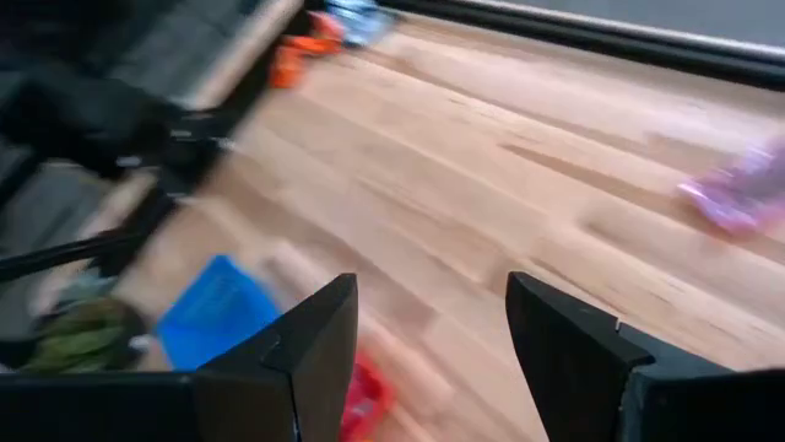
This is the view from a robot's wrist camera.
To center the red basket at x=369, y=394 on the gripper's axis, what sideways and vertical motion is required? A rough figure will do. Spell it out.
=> left by thirty-seven millimetres, then down by two hundred millimetres
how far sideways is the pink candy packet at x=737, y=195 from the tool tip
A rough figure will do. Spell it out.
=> right by two hundred fifty-eight millimetres
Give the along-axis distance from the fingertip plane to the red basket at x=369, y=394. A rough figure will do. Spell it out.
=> one hundred seventy millimetres
